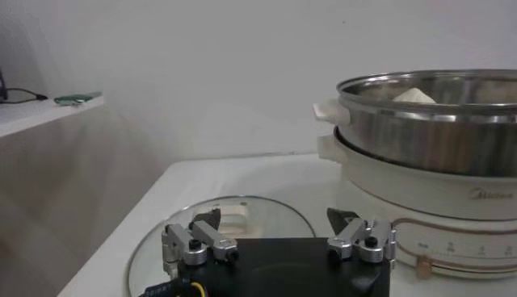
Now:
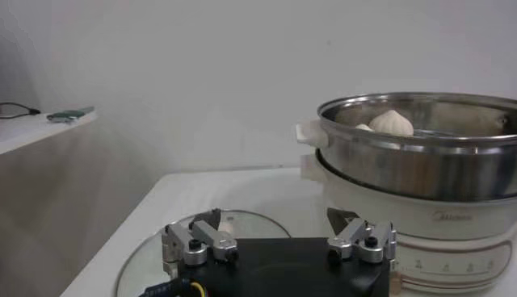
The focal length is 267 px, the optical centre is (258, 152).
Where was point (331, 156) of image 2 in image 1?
[353, 134]
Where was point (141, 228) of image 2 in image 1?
[151, 214]
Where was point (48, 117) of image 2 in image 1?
[55, 100]
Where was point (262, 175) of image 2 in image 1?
[273, 162]
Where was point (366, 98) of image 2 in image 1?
[387, 77]
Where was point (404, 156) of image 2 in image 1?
[434, 128]
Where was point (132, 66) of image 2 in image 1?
[139, 50]
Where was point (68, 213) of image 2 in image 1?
[77, 202]
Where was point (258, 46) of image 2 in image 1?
[269, 26]
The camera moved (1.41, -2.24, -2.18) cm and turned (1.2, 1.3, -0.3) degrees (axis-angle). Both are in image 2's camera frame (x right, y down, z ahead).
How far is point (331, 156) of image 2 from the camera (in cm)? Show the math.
Same point in image 1: (353, 134)
Lens distortion: small
With the camera's turn undone = (353, 134) rotated by (-1.2, -1.3, 0.3) degrees = (346, 140)
Parallax in y = 140 - 156 = -16 px
Pixels from centre = 140 - 152 = -12 px
Depth = (focal length × move down - pixels from centre × move ahead) / parallax = (267 × (-2.24) - (-12) × (-2.18)) / (-16) = (-598.08 - 26.16) / (-16) = -624.24 / (-16) = 39.0 cm
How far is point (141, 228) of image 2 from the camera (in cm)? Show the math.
Same point in image 1: (151, 214)
Lens distortion: small
With the camera's turn undone = (151, 214) rotated by (-1.2, -1.3, 0.3) degrees = (143, 220)
Parallax in y = 220 - 228 = -8 px, too small to triangulate
Estimated depth ≈ 55.6 cm
